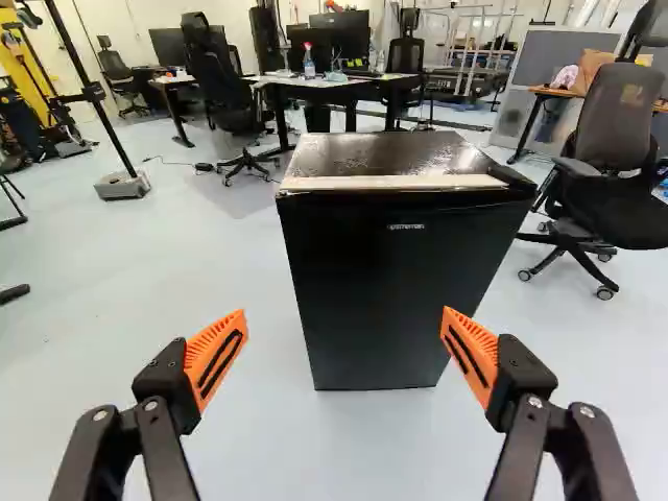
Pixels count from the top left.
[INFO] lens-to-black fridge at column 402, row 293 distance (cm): 60
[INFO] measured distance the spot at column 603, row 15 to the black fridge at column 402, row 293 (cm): 406
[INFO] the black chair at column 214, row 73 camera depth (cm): 172
